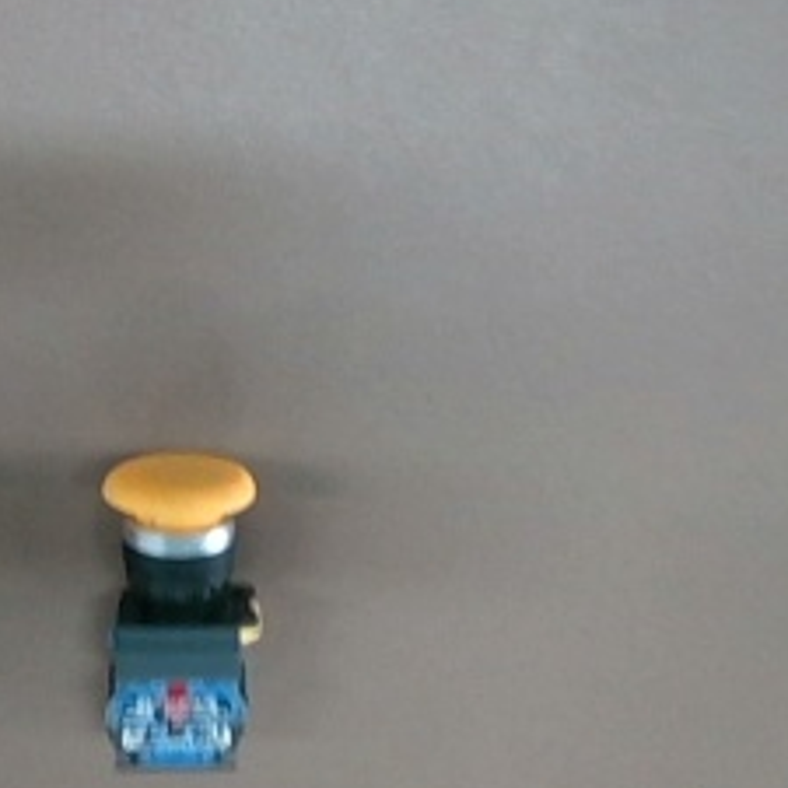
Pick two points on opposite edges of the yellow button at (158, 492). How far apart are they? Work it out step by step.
Real size: about 3.9 cm
Edge pixels: (103, 492), (253, 492)
Size in the image = 253 - 103 = 150 px
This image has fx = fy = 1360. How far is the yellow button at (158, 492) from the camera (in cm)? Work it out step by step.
Depth = focal length * real size / size in the image = 1360 * 3.9 / 150 = 35.4 cm
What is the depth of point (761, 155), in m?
0.37
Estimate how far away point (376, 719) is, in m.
0.39
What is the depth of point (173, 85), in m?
0.35
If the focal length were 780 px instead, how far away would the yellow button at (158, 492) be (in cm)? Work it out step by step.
Depth = focal length * real size / size in the image = 780 * 3.9 / 150 = 20.3 cm
